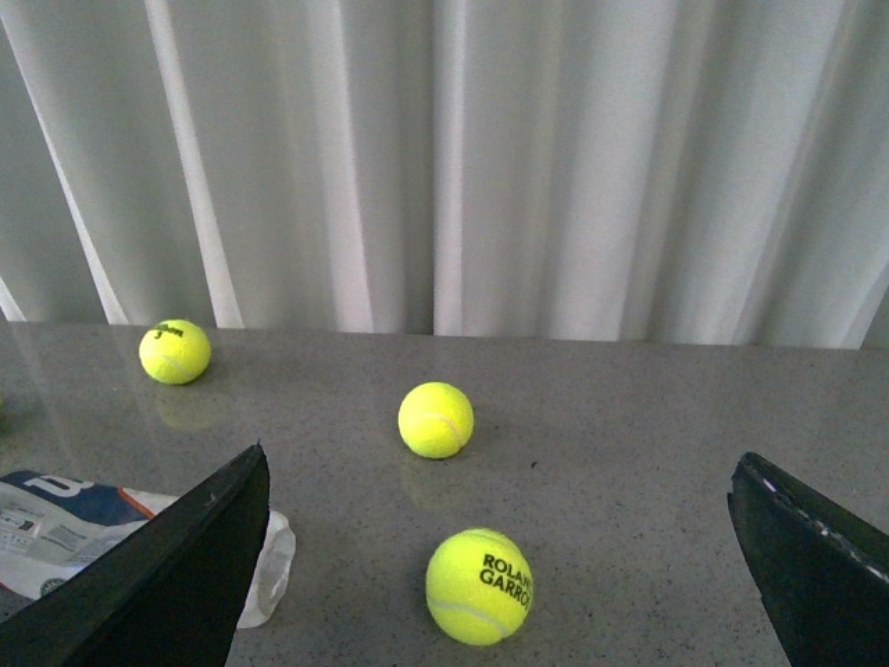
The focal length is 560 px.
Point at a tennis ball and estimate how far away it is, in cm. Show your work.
Pixel: (479, 584)
Edges: (431, 610), (527, 563)
Size in the image = √((527 - 431)² + (610 - 563)²) = 107 px
Physical size ≈ 6.6 cm
Distance = focal length × physical size / size in the image = 560 × 6.6 / 107 = 34.5 cm
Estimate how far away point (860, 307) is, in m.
0.66
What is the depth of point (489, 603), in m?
0.33
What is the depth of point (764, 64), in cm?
53.9
